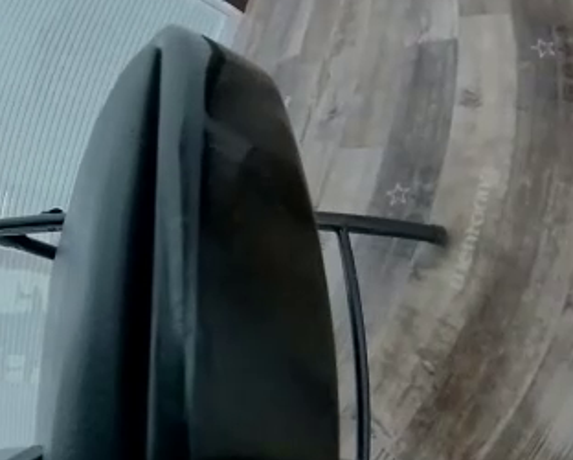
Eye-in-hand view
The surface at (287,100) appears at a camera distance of 30 in.
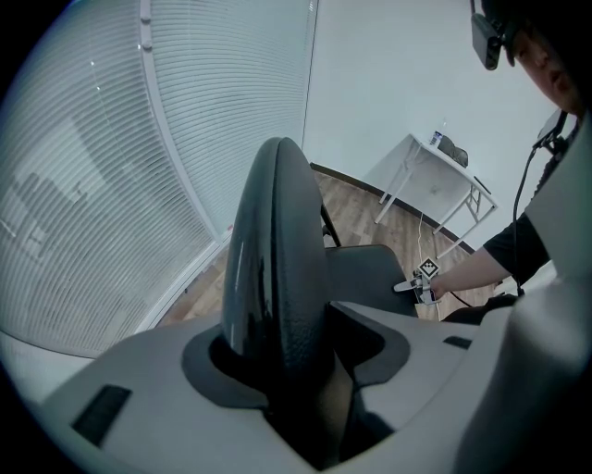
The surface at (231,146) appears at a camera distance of 25 in.
